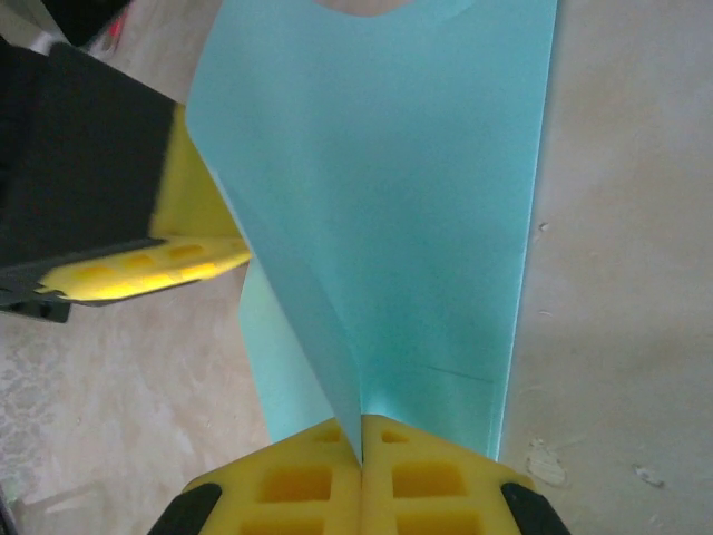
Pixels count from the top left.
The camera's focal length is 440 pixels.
- depth to the point at [515, 45]: 101mm
- the point at [167, 470] distance to camera: 173mm
- the point at [557, 468]/the point at [20, 447] farther from lens: the point at [20, 447]
- range to the point at [184, 461]: 165mm
- estimated depth of the point at [632, 327]: 75mm
- the point at [110, 353] z-depth: 237mm
